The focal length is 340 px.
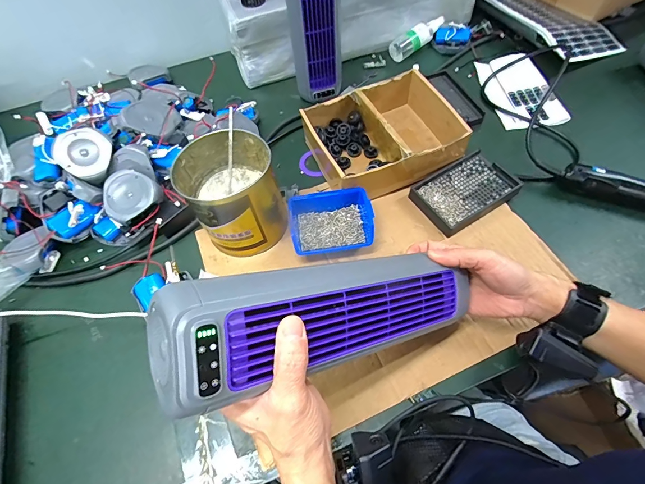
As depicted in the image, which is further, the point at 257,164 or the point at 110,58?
the point at 110,58

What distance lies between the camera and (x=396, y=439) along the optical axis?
40.1cm

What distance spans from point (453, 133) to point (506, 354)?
1.050 ft

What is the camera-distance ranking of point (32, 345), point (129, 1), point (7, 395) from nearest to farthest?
1. point (7, 395)
2. point (32, 345)
3. point (129, 1)

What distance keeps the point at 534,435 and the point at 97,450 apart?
572 mm

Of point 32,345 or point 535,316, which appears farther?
point 32,345

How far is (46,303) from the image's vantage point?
457mm

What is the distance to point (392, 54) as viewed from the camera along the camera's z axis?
69.0 centimetres

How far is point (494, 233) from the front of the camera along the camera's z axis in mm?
475

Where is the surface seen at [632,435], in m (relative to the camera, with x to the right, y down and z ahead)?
(0.474, 0.295, 0.517)

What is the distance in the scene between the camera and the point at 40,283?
0.479m

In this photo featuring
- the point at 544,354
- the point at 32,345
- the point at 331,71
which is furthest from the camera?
the point at 331,71

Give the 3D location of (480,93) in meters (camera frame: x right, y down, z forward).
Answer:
(0.291, -0.273, 0.624)

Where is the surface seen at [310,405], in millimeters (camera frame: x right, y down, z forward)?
(-8, 110, 228)

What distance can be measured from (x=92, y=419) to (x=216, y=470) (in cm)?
16.2

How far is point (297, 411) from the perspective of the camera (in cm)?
21.8

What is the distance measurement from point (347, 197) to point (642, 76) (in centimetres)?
65.9

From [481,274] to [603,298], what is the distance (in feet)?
0.387

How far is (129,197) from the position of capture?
49.0 centimetres

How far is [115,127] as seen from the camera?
537mm

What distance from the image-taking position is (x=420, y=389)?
14.97 inches

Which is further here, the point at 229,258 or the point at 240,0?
the point at 240,0

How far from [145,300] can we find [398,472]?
0.379 meters
